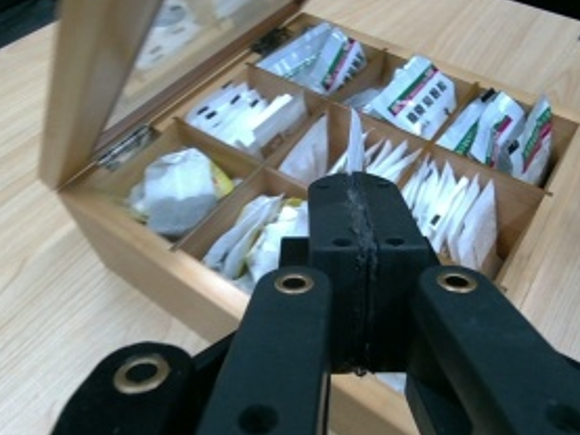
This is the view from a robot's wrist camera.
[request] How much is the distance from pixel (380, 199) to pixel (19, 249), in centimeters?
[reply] The estimated distance from pixel (19, 249) to pixel (380, 199) is 29.0cm.
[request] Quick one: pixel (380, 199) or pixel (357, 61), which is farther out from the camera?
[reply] Given pixel (357, 61) and pixel (380, 199), the farther one from the lens is pixel (357, 61).
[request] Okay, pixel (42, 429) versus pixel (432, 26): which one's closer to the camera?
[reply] Depth-wise, of pixel (42, 429) and pixel (432, 26), the nearer is pixel (42, 429).
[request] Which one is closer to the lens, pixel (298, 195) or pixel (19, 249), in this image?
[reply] Of pixel (298, 195) and pixel (19, 249), the one in front from the camera's view is pixel (298, 195).
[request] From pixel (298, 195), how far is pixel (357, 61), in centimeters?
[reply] Measured in 3D, the distance from pixel (298, 195) to pixel (357, 61) is 13.0cm.
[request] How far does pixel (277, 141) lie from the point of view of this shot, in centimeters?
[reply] From the lens, pixel (277, 141) is about 28.7cm away.
